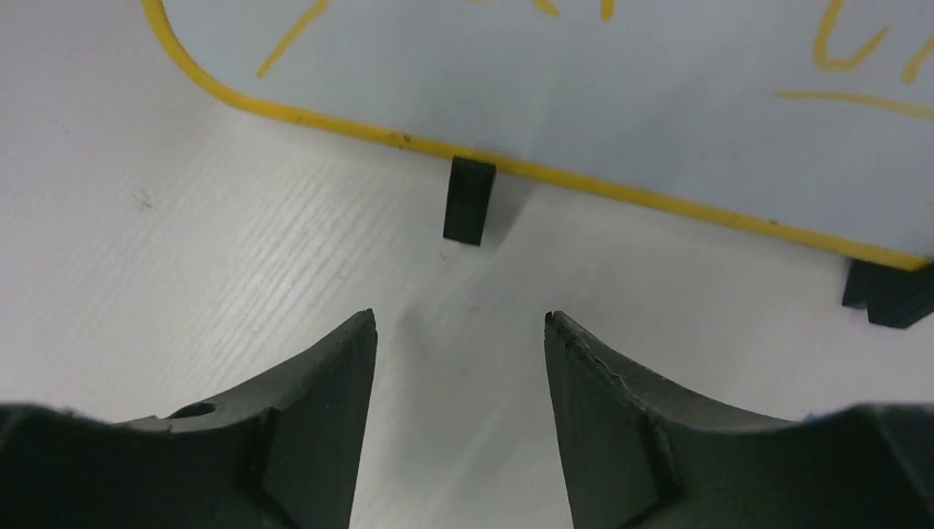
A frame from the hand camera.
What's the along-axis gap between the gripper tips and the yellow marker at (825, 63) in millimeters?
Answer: Around 26 millimeters.
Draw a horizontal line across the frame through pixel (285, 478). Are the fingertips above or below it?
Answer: Above.
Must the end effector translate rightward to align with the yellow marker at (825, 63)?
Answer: Yep.
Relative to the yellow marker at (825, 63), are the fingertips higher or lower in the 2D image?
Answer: Lower.
